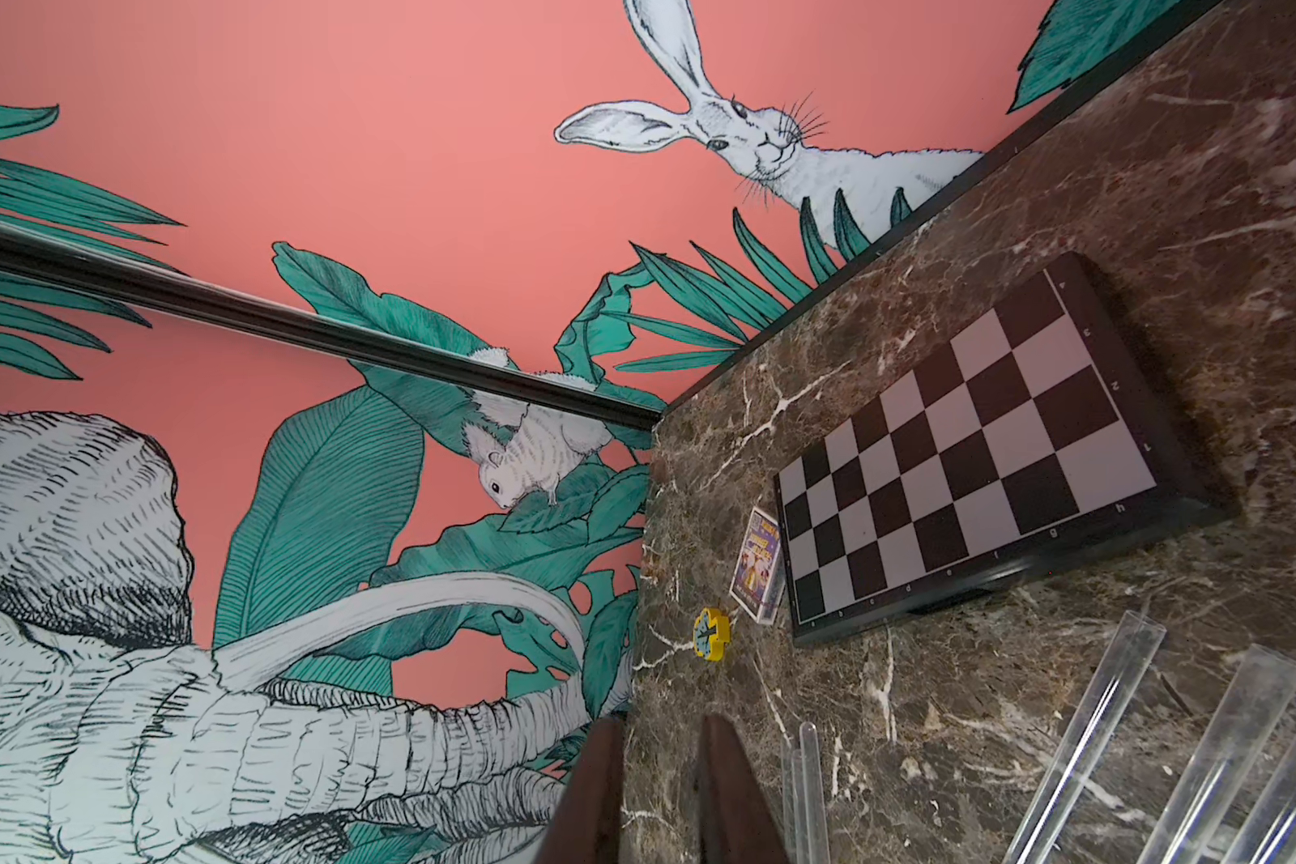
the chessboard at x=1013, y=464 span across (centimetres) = 14.3
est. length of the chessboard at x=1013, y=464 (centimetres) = 27.1
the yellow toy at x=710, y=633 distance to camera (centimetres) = 58.2
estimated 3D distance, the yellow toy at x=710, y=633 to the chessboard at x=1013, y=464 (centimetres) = 36.7
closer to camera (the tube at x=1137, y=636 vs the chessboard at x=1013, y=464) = tube
